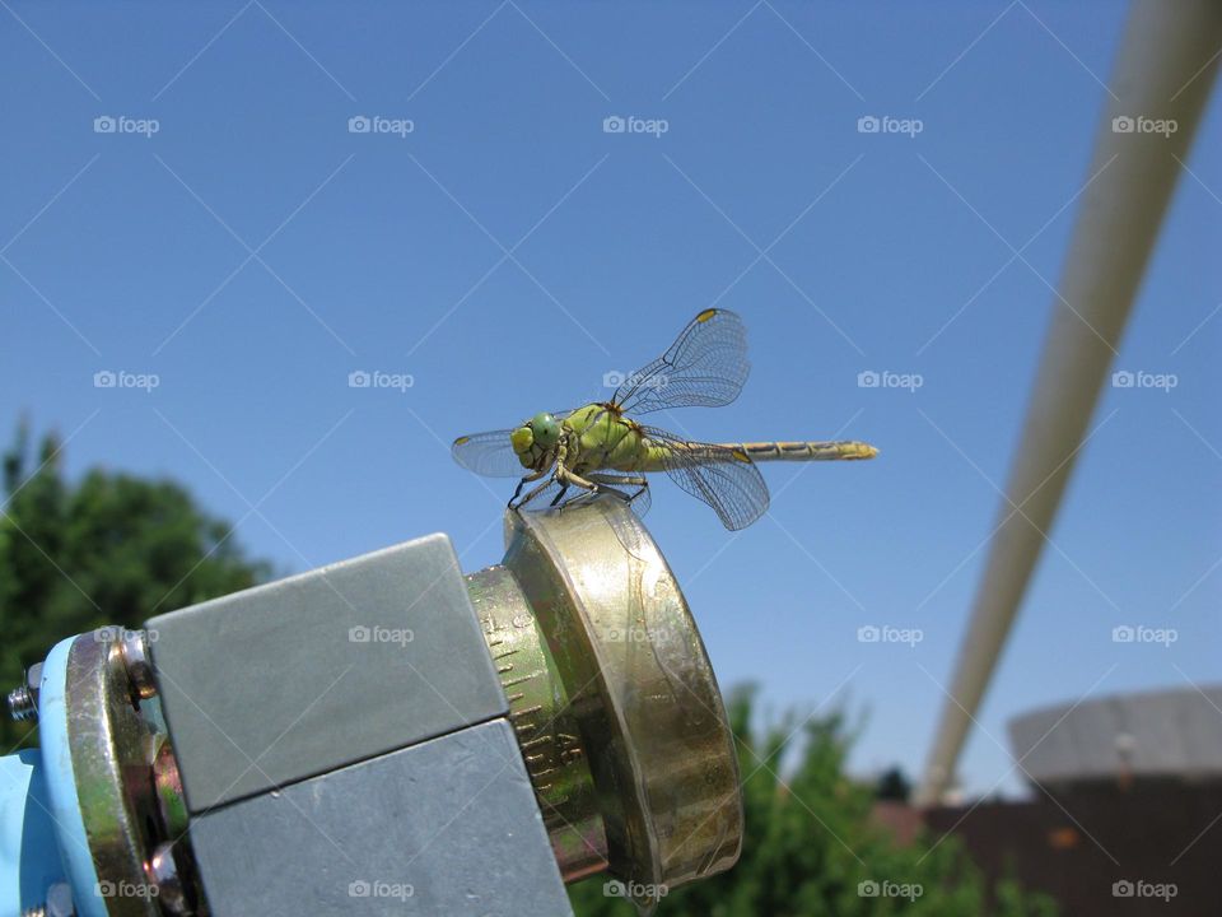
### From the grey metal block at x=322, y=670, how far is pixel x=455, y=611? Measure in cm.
1.9 cm.

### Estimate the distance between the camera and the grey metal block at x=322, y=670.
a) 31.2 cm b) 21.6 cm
b

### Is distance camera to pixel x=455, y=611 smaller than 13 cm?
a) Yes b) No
b

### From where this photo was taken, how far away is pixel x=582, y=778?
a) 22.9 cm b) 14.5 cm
a

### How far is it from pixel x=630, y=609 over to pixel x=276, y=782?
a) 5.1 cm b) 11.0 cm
a

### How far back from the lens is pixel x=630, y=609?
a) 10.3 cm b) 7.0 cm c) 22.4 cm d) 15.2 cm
c

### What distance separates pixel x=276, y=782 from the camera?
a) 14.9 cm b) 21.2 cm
b

